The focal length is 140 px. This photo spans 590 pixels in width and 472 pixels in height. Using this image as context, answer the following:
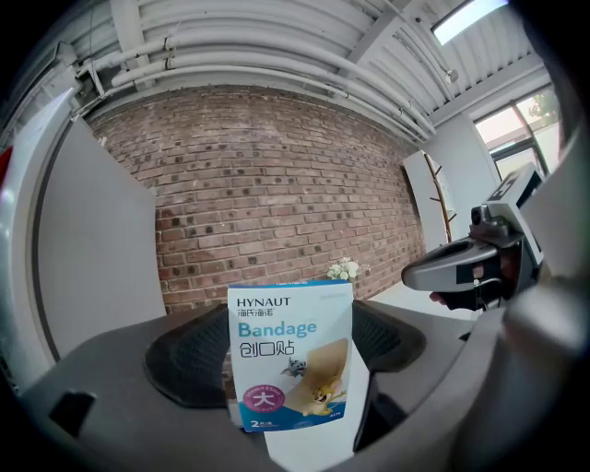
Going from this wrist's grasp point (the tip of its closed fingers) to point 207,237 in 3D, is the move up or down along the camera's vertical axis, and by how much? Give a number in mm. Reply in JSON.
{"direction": "up", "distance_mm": 47}

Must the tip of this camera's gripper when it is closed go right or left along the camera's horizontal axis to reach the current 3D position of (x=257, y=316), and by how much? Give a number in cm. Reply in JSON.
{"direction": "left", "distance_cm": 2.8}

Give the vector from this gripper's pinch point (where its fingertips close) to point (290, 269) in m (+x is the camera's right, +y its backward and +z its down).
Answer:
(-0.018, -0.599, 0.121)

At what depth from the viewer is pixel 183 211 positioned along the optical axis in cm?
56.8

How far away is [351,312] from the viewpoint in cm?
8.2

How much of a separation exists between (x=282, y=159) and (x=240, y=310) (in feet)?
2.87

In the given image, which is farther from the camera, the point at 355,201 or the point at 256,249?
the point at 355,201

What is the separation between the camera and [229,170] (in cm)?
66.7

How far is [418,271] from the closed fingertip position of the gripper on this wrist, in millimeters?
126

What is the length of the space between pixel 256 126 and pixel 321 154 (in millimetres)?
478

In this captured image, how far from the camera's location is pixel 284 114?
2.789 ft

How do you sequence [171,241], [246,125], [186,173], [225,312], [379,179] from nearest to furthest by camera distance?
[225,312], [171,241], [186,173], [246,125], [379,179]

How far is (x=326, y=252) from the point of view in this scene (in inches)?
31.29

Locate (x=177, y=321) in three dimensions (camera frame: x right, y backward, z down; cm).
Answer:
(-5.3, -4.7, 4.0)

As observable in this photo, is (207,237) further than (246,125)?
No

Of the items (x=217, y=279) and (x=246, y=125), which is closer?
(x=217, y=279)

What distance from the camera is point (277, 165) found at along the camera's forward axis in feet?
2.51

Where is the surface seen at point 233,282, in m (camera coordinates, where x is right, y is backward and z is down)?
(-0.277, -0.607, 0.219)

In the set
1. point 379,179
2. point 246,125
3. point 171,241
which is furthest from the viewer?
point 379,179

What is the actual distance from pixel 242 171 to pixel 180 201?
1.182 ft

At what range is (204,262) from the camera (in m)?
0.57

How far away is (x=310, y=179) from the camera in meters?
0.83

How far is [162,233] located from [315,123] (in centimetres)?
127.3

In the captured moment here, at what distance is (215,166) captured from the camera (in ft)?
2.12

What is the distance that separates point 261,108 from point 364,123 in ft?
3.87

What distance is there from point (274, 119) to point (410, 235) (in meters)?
1.60

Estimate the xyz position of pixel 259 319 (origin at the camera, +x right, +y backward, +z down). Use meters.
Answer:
(-0.019, -0.072, 0.048)
